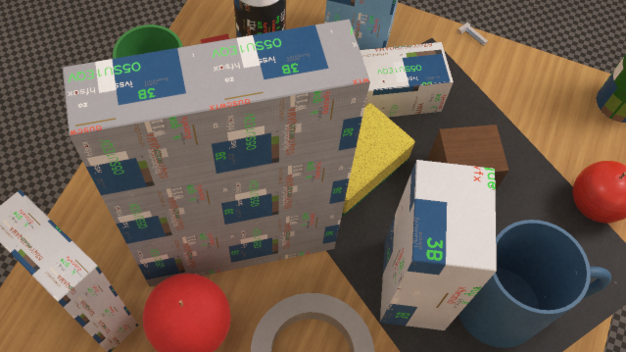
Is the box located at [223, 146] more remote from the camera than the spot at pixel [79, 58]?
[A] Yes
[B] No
[B] No
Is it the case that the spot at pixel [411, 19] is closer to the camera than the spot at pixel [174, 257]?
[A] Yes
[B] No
[B] No
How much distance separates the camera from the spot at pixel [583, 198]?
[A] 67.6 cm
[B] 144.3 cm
[A] 67.6 cm
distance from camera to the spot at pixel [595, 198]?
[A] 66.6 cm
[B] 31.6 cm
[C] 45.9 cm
[A] 66.6 cm
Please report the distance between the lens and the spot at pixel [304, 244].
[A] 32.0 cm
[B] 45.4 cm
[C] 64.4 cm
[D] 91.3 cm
[C] 64.4 cm
